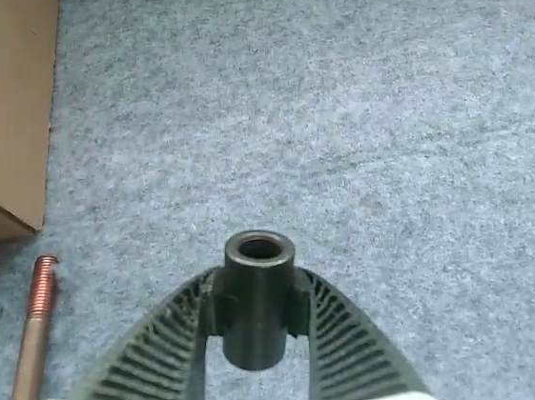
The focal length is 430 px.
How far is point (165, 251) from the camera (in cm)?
20.2
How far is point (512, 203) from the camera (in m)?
0.203
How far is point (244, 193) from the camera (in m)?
0.214
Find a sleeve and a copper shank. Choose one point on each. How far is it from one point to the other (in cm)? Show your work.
Sleeve: at (257, 332), depth ≈ 11.3 cm
Copper shank: at (34, 339), depth ≈ 17.9 cm
Difference across the image ≈ 10.0 cm
Depth difference = 17.9 − 11.3 = 6.6 cm
Total distance = √(difference across the image² + depth difference²) = √(10.0² + 6.6²) = 12.0 cm
